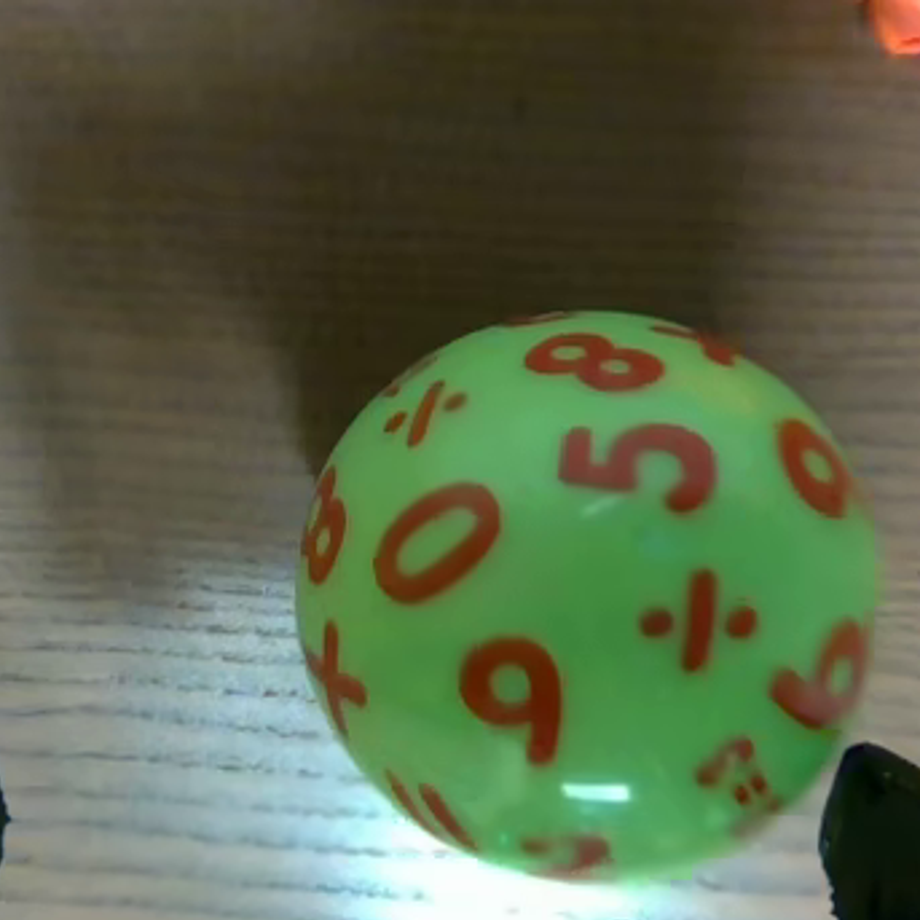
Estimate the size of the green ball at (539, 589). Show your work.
Physical size ≈ 5.7 cm
Edges: (298, 560), (871, 629)
Size in the image = √((871 − 298)² + (629 − 560)²) = 577 px
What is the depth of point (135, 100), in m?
0.125
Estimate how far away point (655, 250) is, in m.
0.129
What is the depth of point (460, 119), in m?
0.125
